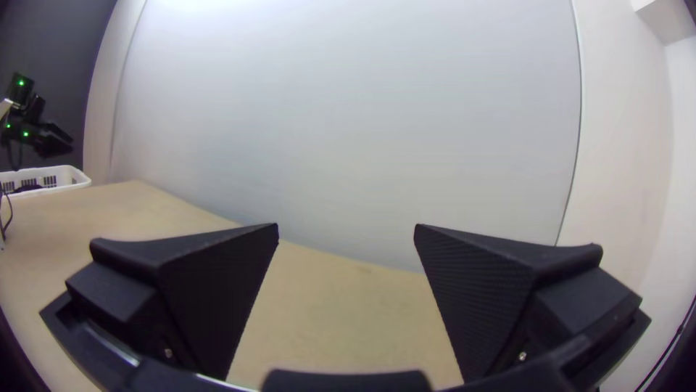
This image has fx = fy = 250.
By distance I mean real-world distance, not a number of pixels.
The spot at (539, 58) and the spot at (407, 317) sit about 74.6 cm from each other.
The distance from the camera to the spot at (539, 58) is 51.5 cm.
The scene depth at the spot at (407, 317) is 36.7 cm.
Seen from the camera, the spot at (303, 316) lies at a depth of 33.4 cm.
The spot at (492, 174) sits 56.9 cm from the camera.
In the real scene, the spot at (492, 174) and the spot at (307, 189) are separated by 48.7 cm, point to point.
